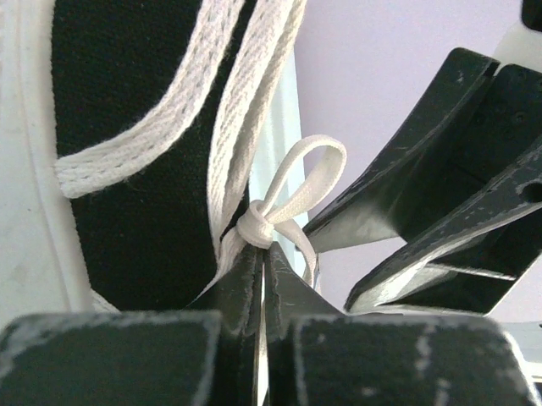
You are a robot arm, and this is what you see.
How far away does the point at (117, 84) sit from the point where this was shot? Tell me briefly.

Somewhere near 7.2cm.

Now find how far the point at (117, 84) is from the point at (257, 167). Tell me briefly.

I get 30.4cm.

Order the point at (401, 294) and the point at (306, 314) by distance to the camera: which is closest? Tell me briefly.

The point at (306, 314) sits closer.

Which of the point at (454, 180) or the point at (115, 291) is the shorter distance from the camera? Tell me briefly.

The point at (115, 291) is closer.

what depth is the point at (483, 147) at
Tell me briefly.

Roughly 17.1cm from the viewpoint.

depth from camera for the point at (257, 167)
Tell me briefly.

I'd estimate 37.5cm.

What distance is there between the point at (115, 291) and the point at (483, 147)? Tell me briefly.

They're about 16.9cm apart.

